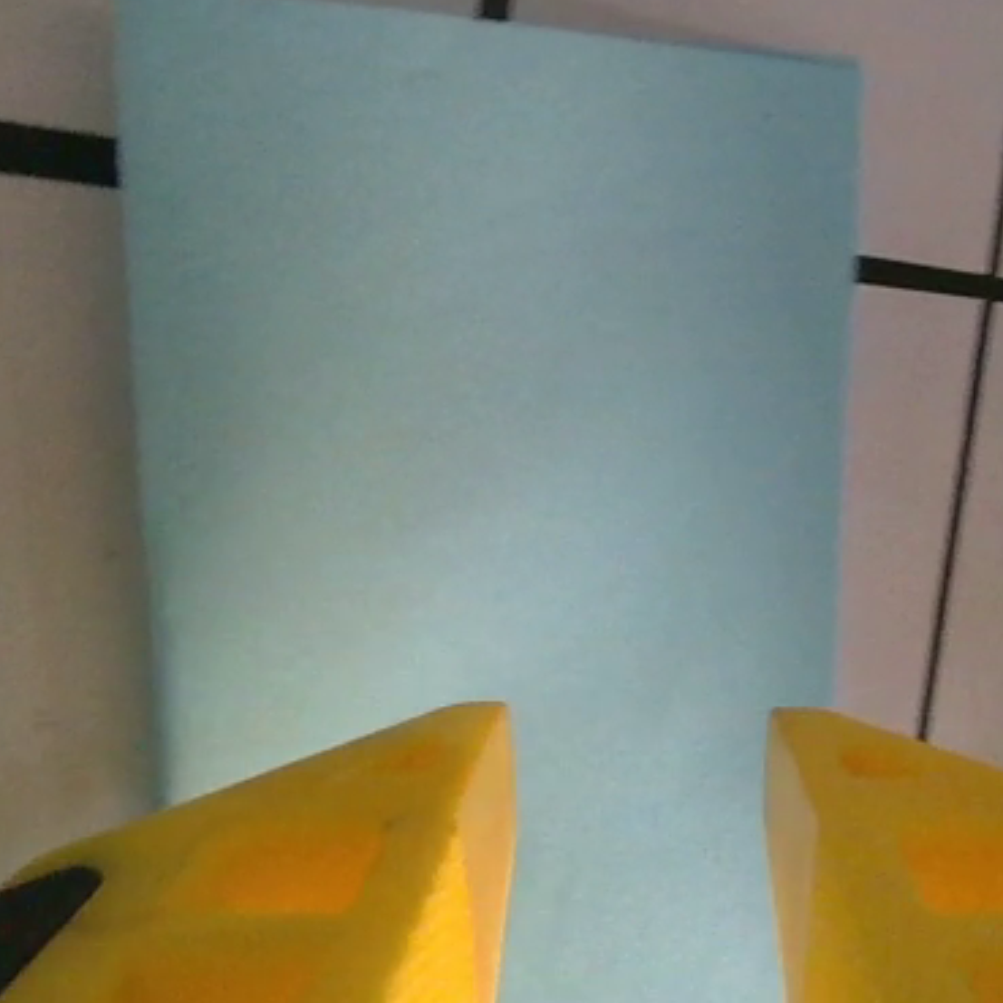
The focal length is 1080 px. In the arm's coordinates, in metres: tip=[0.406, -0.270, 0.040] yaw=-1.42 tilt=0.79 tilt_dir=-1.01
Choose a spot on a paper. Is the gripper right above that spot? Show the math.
Paper: pixel (493, 444)
Going straight down, the gripper lands at: (452, 652)
Error right in the image ≈ 0.006 m
Error up in the image ≈ 0.021 m
Image right, in the arm's axes = (cos(yaw), sin(yaw)) = (cos(-1.42), sin(-1.42)) = (0.150, -0.989)
Image up, in the arm's axes = (-sin(yaw), cos(yaw)) = (0.989, 0.150)
Move = error right * image right + error up * image up = 0.006 * (0.150, -0.989) + 0.021 * (0.989, 0.150) = (0.022, -0.003) m
New position = tip + move = (0.406, -0.270) + (0.022, -0.003) = (0.428, -0.273) m
Length of the move = sqrt(0.022^2 + (-0.003)^2) = 0.022 m
Lined up (within 0.02 m)? 0.022 >= 0.02, so no
